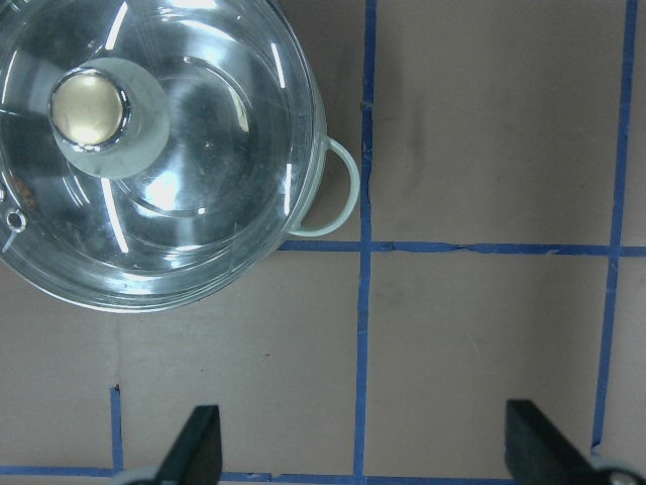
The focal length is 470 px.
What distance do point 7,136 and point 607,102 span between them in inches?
19.73

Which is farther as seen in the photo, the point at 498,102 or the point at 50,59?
the point at 498,102

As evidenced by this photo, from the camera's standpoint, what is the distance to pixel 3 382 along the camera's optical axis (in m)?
0.475

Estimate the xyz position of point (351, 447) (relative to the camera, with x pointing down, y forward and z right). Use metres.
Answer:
(0.206, 0.474, 0.027)

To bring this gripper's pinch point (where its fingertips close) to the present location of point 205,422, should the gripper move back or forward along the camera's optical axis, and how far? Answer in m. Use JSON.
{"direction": "back", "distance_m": 0.031}

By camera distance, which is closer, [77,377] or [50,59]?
[50,59]

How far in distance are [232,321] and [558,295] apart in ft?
1.043

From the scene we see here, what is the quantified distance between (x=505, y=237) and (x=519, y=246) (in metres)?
0.016

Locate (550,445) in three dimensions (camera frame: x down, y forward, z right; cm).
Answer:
(5.0, 11.6, 5.6)

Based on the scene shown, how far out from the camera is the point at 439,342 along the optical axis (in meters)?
0.460

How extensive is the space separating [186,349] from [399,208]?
0.823 feet

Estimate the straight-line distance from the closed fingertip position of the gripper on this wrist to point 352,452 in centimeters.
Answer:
35.0

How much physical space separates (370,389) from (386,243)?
0.147 meters

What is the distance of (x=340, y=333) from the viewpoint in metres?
0.461

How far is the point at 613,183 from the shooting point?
0.441m

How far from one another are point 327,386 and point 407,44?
334 millimetres

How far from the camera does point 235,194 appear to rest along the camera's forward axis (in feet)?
1.280

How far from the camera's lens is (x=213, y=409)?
0.454 ft

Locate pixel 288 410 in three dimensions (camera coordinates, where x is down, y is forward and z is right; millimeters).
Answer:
(169, 471, -37)

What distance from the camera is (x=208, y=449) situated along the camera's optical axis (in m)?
0.130

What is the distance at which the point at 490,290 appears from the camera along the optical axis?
454mm

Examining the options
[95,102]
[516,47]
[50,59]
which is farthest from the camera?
[516,47]

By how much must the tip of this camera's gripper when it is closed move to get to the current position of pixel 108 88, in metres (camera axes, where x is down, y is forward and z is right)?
(-0.139, 0.087, -0.126)

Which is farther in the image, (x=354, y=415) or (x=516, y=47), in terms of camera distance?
(x=354, y=415)

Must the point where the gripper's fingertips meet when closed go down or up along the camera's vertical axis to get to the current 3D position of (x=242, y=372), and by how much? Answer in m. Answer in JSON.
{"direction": "down", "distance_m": 0.072}

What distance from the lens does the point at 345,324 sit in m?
0.460

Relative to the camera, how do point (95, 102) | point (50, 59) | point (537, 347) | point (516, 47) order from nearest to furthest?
1. point (95, 102)
2. point (50, 59)
3. point (516, 47)
4. point (537, 347)
